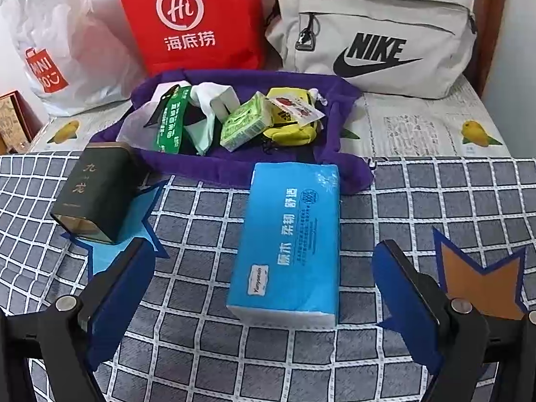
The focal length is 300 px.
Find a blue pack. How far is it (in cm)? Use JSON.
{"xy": [286, 271], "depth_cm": 23.0}
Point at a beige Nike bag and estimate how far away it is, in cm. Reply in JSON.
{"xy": [378, 33], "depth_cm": 41.1}
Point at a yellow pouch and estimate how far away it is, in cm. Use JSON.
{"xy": [286, 132], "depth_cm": 37.0}
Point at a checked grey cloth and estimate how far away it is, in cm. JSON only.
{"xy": [196, 387], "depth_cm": 21.4}
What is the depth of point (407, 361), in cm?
19.5
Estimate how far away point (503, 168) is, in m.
0.308
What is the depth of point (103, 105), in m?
0.554
